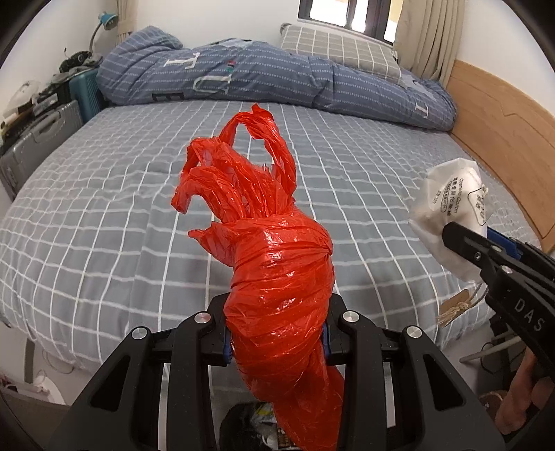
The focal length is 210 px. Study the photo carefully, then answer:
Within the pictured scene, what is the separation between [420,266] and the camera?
25.5 centimetres

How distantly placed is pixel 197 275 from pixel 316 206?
0.664 ft

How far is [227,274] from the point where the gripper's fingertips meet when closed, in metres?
0.110

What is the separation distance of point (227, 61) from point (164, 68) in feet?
0.902

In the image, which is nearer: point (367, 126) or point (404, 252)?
point (404, 252)

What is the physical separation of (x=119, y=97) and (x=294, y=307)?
111.4 centimetres

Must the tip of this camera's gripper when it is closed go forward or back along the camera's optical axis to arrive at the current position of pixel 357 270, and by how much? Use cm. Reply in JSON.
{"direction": "forward", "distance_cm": 11.6}

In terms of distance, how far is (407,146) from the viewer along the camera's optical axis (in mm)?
640

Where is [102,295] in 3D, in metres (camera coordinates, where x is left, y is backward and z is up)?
(0.206, -0.182, -0.080)

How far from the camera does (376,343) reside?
2.33 inches

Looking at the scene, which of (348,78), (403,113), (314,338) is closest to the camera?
(314,338)

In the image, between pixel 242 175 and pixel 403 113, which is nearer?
pixel 242 175

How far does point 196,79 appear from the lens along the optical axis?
2.105ft

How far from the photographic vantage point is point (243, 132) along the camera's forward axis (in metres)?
0.507

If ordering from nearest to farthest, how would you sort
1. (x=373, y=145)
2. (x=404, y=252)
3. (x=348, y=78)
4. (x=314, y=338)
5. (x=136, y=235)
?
1. (x=314, y=338)
2. (x=136, y=235)
3. (x=404, y=252)
4. (x=373, y=145)
5. (x=348, y=78)

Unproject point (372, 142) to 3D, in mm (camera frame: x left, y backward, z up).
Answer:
(-309, -594, 275)

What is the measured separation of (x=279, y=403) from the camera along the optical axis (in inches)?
2.75

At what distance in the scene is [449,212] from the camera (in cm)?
11.3

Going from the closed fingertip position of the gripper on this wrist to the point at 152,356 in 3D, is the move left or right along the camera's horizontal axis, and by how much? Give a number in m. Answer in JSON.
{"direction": "left", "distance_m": 0.044}

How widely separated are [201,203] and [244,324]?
0.260m

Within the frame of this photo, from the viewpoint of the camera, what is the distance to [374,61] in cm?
70.7

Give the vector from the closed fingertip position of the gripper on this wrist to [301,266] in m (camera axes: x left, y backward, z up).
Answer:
(-0.009, 0.060, 0.022)

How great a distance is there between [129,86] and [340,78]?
903mm

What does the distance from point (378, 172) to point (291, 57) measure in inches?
23.38

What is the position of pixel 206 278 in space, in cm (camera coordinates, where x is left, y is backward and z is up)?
(7.4, -21.8, -5.4)

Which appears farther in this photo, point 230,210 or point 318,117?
point 318,117

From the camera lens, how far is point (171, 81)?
0.633 metres
